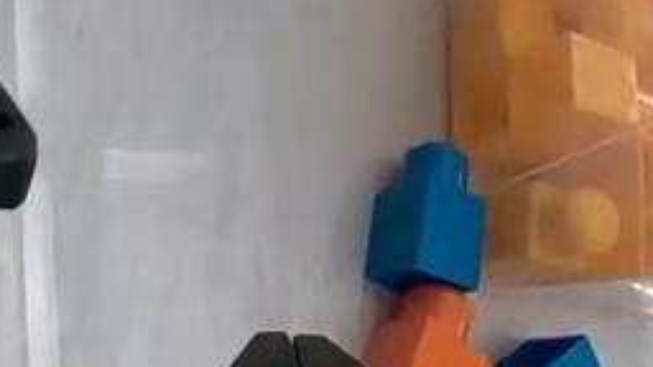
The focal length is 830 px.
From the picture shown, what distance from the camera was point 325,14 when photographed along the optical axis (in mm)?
360

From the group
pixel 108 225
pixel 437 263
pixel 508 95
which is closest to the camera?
pixel 108 225

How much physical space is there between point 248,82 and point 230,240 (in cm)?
6.5

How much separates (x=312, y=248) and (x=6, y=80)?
13.1 centimetres

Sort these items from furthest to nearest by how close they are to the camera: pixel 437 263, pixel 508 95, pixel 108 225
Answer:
pixel 508 95 → pixel 437 263 → pixel 108 225

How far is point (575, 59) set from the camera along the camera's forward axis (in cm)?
33.8

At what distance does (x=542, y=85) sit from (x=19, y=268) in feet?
0.70

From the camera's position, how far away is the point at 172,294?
28.6 cm

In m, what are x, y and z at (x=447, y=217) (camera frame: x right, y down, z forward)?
(0.045, 0.014, 0.324)

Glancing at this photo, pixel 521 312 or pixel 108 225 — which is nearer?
pixel 108 225

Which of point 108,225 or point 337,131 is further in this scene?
point 337,131

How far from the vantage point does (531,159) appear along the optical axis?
346 millimetres

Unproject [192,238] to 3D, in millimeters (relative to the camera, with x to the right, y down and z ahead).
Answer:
(-49, 20, 297)

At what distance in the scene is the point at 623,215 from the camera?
333mm

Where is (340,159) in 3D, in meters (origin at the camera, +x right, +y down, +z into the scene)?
(0.004, -0.009, 0.345)

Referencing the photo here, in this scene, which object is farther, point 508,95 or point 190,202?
point 508,95

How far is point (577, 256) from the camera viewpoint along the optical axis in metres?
0.33

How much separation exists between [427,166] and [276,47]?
0.253ft

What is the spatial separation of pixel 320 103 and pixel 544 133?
8.9 centimetres

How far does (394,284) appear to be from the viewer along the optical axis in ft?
1.07

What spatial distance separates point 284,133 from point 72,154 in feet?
0.29

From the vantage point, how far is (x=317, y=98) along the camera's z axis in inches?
13.61

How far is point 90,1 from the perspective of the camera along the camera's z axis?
296 millimetres
